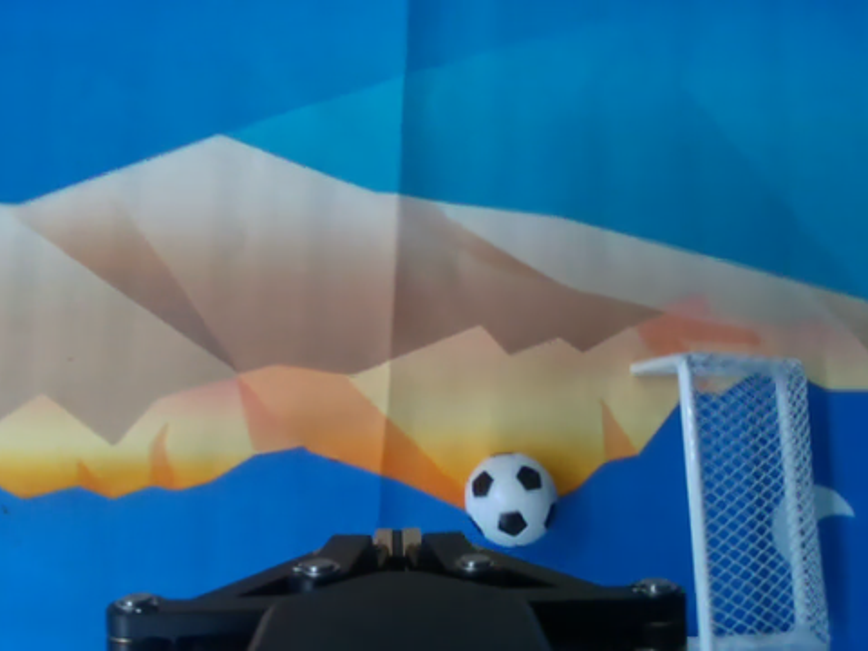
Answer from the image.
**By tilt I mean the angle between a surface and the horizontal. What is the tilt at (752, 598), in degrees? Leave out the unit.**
3

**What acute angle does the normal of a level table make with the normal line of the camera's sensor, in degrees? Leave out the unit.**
10

